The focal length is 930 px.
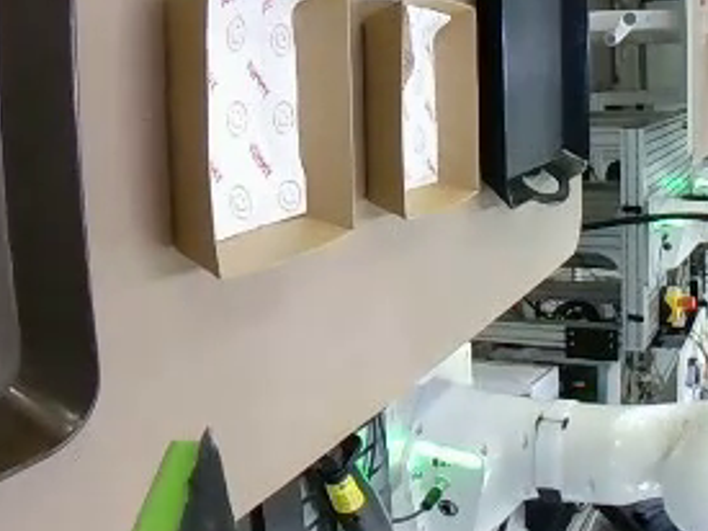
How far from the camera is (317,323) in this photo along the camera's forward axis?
568mm

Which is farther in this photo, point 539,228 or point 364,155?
point 539,228

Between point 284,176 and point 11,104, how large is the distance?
20.8 cm

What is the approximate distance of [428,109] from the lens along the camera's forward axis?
690 mm

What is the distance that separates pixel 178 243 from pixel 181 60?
87 mm

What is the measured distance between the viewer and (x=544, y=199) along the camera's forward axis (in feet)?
2.83

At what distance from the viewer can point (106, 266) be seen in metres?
0.40

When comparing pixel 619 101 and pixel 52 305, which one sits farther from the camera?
pixel 619 101

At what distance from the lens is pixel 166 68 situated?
16.88 inches

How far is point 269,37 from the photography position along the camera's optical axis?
499 mm

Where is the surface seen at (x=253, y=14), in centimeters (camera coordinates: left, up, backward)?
(5.6, 13.2, -48.5)

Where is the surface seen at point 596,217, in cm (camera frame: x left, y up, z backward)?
(-63.9, 12.1, -241.4)

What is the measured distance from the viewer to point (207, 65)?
16.27 inches

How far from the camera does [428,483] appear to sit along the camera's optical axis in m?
1.00

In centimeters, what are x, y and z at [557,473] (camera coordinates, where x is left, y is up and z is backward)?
(-21.6, -23.0, -98.9)

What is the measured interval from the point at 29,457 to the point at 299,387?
23.6 cm

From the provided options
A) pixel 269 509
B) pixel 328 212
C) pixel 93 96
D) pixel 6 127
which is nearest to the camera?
pixel 6 127

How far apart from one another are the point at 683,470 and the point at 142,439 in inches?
25.58

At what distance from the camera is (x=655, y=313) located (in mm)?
2517

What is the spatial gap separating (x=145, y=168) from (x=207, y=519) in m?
0.31

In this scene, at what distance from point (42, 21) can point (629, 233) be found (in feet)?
7.26

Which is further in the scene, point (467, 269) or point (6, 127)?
point (467, 269)

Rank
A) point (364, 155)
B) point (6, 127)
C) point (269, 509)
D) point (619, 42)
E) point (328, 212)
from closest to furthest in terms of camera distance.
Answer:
point (6, 127), point (328, 212), point (364, 155), point (269, 509), point (619, 42)
